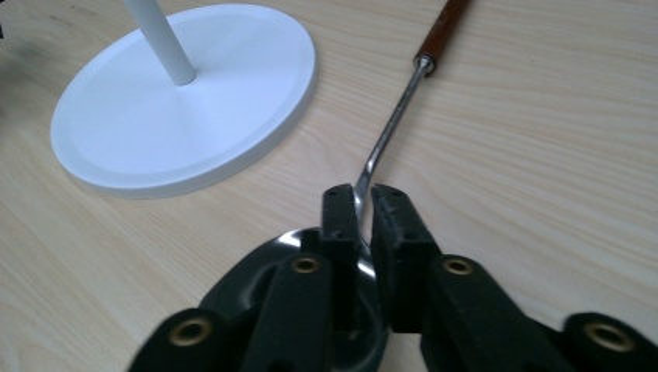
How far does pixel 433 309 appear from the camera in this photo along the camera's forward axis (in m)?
0.069

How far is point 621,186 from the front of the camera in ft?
0.568

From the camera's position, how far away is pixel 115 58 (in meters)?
0.298

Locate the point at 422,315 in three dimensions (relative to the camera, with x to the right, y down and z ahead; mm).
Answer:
(21, 29, 75)

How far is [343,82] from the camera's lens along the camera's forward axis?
249 millimetres

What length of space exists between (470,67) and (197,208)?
20.8 centimetres

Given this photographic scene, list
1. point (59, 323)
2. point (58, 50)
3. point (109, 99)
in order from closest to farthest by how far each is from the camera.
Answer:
point (59, 323), point (109, 99), point (58, 50)

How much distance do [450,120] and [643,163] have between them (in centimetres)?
10.1

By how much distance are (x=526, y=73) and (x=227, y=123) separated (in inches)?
8.10

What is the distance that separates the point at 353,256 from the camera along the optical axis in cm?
7.6

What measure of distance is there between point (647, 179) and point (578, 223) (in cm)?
4.7

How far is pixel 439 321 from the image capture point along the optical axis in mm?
66

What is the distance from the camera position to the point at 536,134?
0.652 feet

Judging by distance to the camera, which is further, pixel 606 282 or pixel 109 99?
pixel 109 99

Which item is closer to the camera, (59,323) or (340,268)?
(340,268)

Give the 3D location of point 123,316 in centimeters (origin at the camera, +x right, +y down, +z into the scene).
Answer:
(-10.8, 6.9, 17.6)

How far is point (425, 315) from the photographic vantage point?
0.242 feet

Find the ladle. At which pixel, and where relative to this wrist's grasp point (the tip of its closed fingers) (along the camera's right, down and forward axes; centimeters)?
[388,135], offset (2.7, -3.7, 9.0)
